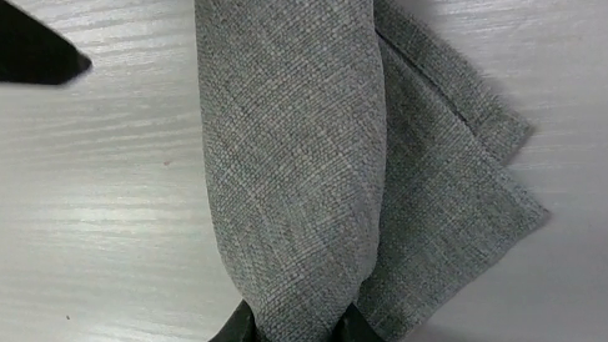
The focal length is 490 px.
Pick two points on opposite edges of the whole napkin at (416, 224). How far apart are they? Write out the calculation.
Real size ≈ 8.2 cm
Endpoints: (219, 250), (541, 208)
Apparent size = sqrt((541 - 219)^2 + (250 - 208)^2) = 325 px
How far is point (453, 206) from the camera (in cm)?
13.2
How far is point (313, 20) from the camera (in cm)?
10.8
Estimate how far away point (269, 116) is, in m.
0.115
